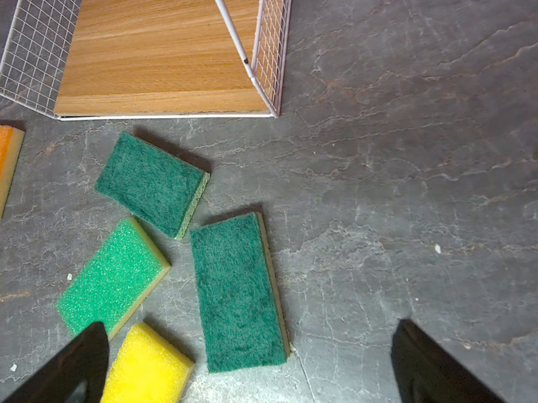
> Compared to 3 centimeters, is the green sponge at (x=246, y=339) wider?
yep
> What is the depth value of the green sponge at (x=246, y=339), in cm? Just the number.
24.4
